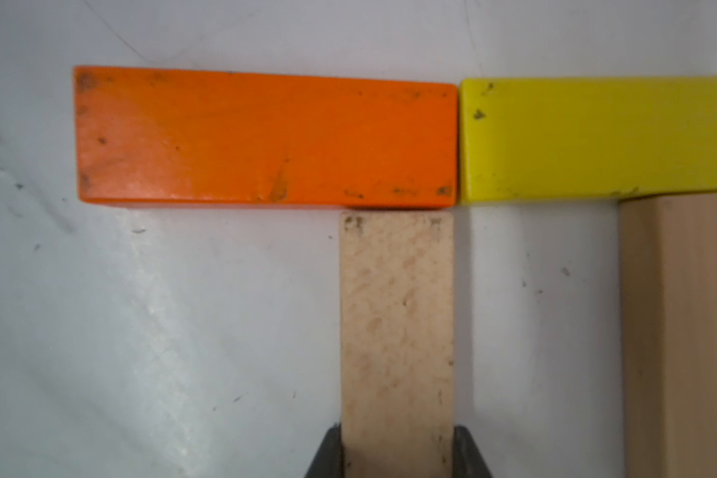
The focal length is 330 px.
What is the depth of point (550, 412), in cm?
10.6
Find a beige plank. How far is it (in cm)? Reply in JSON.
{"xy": [396, 326], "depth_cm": 8.5}
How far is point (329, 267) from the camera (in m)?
0.095
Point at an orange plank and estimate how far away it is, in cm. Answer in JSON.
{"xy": [265, 137], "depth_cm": 7.9}
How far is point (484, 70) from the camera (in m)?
0.097
